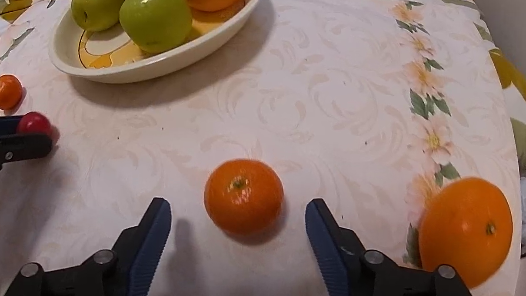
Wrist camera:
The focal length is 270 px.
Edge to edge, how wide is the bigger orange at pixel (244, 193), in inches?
1.4 in
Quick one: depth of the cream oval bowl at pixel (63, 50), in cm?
19.0 cm
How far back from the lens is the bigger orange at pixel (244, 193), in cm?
11.1 cm
